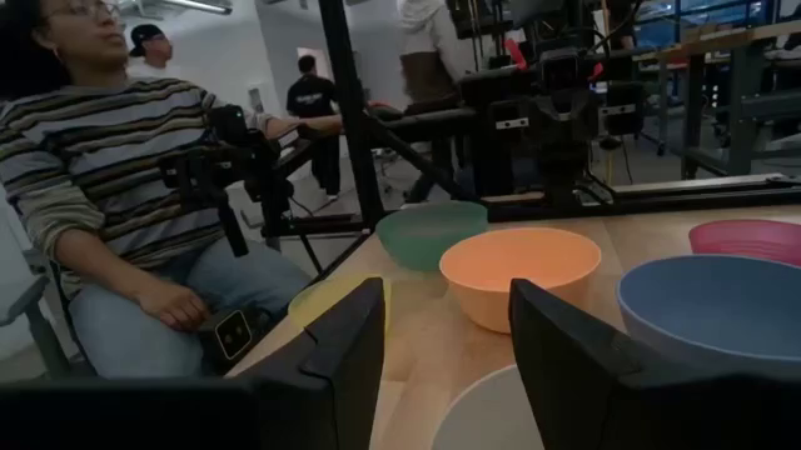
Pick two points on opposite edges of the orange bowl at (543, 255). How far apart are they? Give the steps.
Actual size ~ 15.8 cm
Edge pixels: (454, 296), (600, 249)
Apparent size = sqrt((600 - 454)**2 + (296 - 249)**2) = 153 px
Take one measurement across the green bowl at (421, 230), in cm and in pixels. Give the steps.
Actual size ~ 14.5 cm
Edge pixels: (386, 248), (487, 223)
Apparent size = sqrt((487 - 386)**2 + (248 - 223)**2) = 104 px
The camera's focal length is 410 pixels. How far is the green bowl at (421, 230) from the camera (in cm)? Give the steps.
Distance = focal length * actual size / apparent size = 410 * 14.5 / 104 = 57.2 cm
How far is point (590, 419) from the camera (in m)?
0.065
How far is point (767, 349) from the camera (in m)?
0.311
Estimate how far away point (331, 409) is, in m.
0.060
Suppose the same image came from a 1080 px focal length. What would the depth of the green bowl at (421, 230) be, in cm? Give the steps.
Distance = focal length * actual size / apparent size = 1080 * 14.5 / 104 = 150.6 cm
